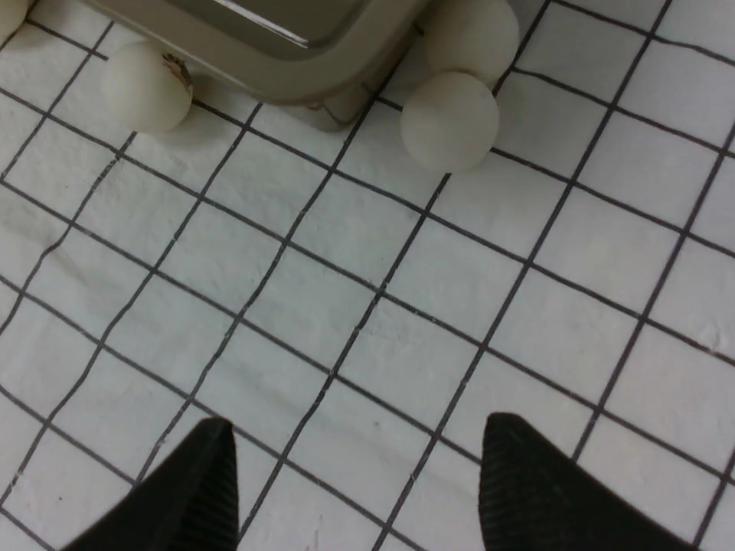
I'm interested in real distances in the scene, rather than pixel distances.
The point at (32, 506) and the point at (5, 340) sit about 75 mm from each other.
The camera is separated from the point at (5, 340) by 307 mm.
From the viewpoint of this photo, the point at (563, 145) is 314 mm away.
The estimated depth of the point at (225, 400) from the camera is 288 mm.
